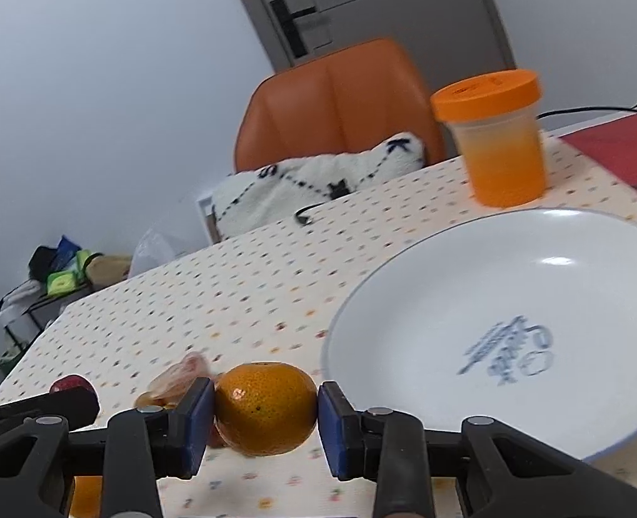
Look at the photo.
What's the camera depth reading for point (294, 496)? roughly 21.7 cm
Find which of the mandarin @ (265, 407) and point (76, 139) lies farther from the camera. point (76, 139)
What distance is there between point (501, 19) and point (76, 139)? roughly 176.8 cm
Estimate the depth separation of point (25, 83) relative to point (314, 174). roughly 67.9 cm
Distance of point (25, 83) relative to the mandarin @ (265, 407)? roughly 206.3 cm
What is the distance between the camera and point (501, 19)? roughly 151.6 cm
Check: point (384, 472) nearer than 10 cm to camera? True or false? true
